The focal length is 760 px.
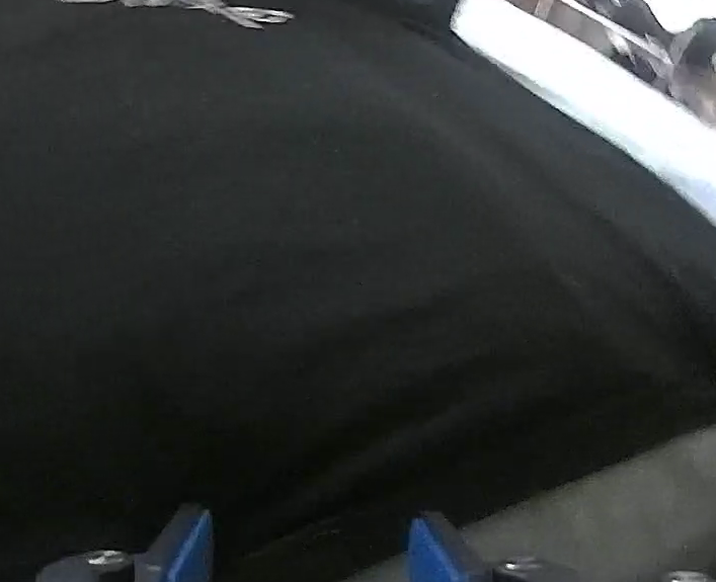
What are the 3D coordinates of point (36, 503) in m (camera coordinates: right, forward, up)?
(-0.067, 0.143, -0.044)

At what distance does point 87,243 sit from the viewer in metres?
0.19

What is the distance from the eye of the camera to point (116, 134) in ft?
0.80

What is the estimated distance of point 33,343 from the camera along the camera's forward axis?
16.2cm

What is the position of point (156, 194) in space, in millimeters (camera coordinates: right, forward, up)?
(-60, 222, 30)

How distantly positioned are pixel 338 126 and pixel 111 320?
0.16 meters

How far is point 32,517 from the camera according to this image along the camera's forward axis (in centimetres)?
14.1

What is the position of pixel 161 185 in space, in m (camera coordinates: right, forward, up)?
(-0.060, 0.225, 0.033)

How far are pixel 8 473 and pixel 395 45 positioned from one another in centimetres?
39.7

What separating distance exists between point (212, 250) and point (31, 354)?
0.208ft

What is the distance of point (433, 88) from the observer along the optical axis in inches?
16.16

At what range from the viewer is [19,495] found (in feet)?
0.47

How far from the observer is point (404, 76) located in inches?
16.24

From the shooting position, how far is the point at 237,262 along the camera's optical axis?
0.679ft

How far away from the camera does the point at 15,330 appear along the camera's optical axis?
16.2 cm

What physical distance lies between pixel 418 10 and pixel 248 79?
265 millimetres
